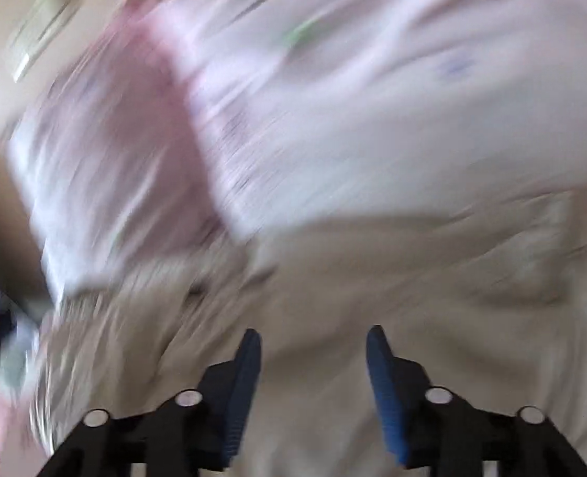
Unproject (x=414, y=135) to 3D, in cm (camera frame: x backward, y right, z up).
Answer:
(-21.1, 8.5, 7.4)

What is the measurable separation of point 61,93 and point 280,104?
316mm

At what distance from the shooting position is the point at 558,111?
152mm

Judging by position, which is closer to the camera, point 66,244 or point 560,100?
point 560,100

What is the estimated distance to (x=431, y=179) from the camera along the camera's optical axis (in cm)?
22.2

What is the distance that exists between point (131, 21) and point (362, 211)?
33.1 cm

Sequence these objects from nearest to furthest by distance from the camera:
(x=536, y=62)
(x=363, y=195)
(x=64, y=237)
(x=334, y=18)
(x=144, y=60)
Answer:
1. (x=536, y=62)
2. (x=334, y=18)
3. (x=363, y=195)
4. (x=144, y=60)
5. (x=64, y=237)

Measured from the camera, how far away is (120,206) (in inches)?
14.20

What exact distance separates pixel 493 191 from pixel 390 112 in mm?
96

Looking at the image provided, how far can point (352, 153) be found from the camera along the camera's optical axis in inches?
9.48

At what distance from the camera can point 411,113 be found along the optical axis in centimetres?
20.4

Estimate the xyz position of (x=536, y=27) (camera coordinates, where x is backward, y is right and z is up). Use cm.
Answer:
(-13.0, 15.3, 14.1)

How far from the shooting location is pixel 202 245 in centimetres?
38.6

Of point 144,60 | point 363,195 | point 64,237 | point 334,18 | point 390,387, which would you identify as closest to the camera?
point 390,387

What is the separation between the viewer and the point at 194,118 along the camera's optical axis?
0.340 m

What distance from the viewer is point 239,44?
235 millimetres

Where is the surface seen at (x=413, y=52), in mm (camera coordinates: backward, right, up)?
(-182, 79, 128)

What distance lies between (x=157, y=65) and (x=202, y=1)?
12.8 cm

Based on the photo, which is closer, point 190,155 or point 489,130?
point 489,130

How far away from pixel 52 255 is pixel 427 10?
2.027 ft

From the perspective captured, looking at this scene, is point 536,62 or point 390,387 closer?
point 390,387

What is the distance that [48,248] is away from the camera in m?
0.457
